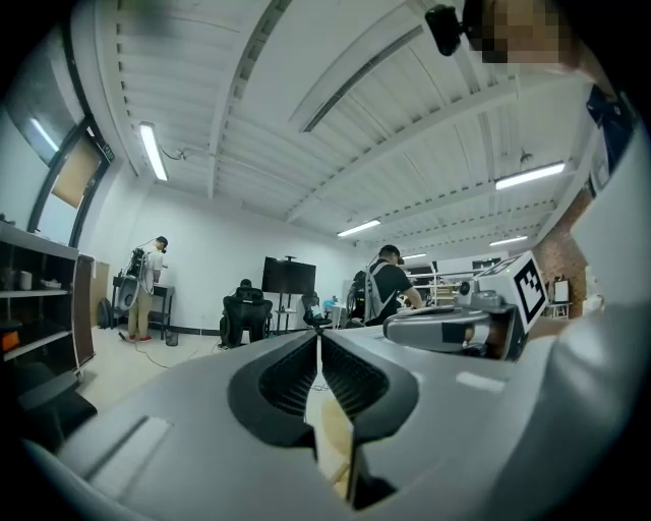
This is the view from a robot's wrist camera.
Query: Can you see a ribbed ceiling?
Result: yes
Query: please estimate depth for the spot at [272, 242]
Answer in metres. Round it. Just the number.
Result: 3.5
